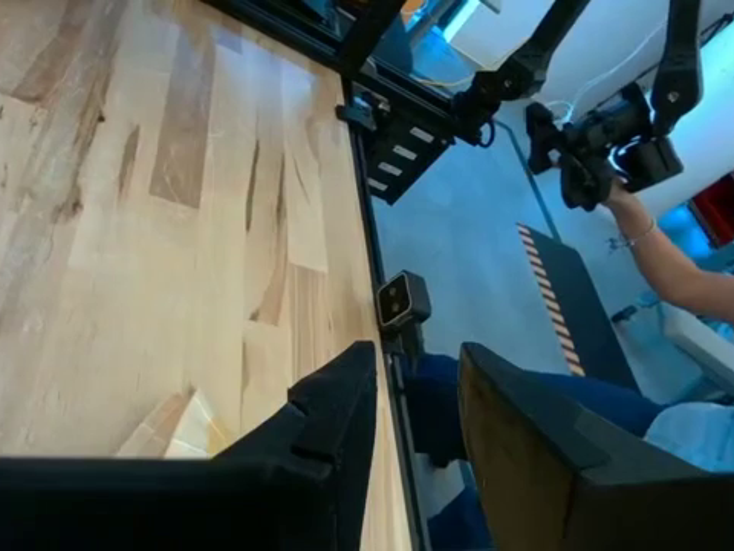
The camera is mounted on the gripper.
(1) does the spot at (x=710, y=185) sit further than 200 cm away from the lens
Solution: yes
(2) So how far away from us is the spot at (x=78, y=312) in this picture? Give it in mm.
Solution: The depth is 326 mm.
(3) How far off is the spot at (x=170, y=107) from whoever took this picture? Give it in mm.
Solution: 495 mm or so.
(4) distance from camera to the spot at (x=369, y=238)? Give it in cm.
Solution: The depth is 56.5 cm.
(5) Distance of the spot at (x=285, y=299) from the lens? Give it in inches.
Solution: It's 17.3 in away.
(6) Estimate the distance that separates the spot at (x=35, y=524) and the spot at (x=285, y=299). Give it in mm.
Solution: It comes to 407 mm.
